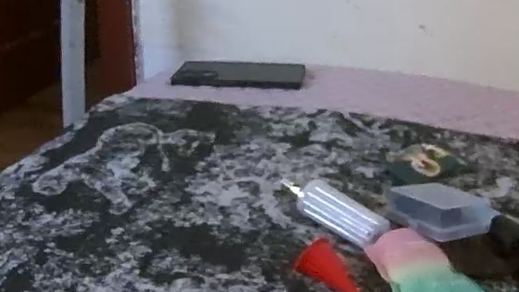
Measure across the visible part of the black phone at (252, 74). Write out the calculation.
True size ≈ 18.0 cm
Edge pixels: (173, 73), (305, 76)
Apparent size = √((305 - 173)² + (76 - 73)²) = 132 px
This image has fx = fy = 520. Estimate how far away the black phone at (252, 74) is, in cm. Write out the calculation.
Distance from the camera = focal length · true size / apparent size = 520 · 18.0 / 132 = 70.9 cm
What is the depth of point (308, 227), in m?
0.408
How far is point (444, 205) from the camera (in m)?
0.372
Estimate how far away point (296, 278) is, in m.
0.355
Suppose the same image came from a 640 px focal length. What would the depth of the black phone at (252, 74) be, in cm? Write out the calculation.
Distance from the camera = focal length · true size / apparent size = 640 · 18.0 / 132 = 87.3 cm
